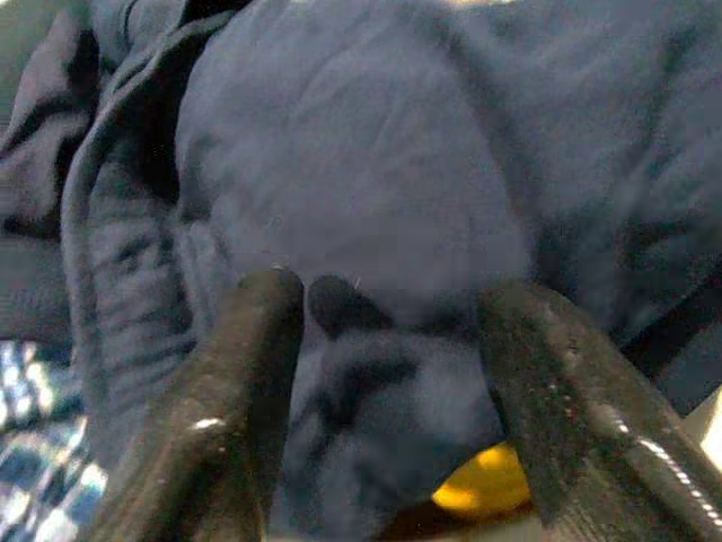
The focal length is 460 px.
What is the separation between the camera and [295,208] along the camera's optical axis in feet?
0.426

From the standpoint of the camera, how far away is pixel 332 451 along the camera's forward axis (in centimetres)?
12.1

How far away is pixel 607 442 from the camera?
58mm

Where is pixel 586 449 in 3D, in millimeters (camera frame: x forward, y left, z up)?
(61, -29, -24)

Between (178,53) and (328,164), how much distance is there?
9.2cm

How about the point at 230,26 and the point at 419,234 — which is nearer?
the point at 419,234

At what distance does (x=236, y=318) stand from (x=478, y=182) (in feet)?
0.222

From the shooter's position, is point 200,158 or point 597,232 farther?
point 200,158

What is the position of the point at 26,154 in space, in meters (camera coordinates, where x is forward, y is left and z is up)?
(0.163, 0.123, 0.043)

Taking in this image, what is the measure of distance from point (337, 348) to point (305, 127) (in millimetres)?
61

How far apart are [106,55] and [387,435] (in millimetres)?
190

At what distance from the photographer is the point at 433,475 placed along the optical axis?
0.111 meters

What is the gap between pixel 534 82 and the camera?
106mm

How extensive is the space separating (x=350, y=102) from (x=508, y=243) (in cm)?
5.5

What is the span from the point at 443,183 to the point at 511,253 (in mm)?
24

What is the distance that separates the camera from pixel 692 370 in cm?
11.9

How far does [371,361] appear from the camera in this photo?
0.114 meters

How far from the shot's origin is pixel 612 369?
63mm

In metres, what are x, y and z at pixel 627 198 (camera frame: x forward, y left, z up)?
(0.100, -0.058, 0.016)

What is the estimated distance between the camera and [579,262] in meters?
0.103

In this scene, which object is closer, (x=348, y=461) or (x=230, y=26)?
(x=348, y=461)
